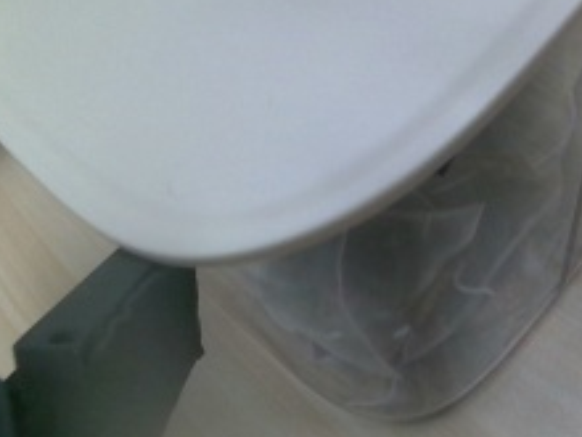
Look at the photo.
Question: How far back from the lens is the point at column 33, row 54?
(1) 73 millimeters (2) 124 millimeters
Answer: 2

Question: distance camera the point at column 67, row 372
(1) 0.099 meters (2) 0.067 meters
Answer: 2

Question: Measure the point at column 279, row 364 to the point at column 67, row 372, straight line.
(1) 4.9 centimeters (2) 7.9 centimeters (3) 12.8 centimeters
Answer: 3

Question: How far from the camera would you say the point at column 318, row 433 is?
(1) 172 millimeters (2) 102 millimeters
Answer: 1

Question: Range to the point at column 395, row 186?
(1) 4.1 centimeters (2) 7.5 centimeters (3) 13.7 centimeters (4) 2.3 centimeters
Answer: 2

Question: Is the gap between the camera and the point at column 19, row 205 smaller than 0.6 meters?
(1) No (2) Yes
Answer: 2

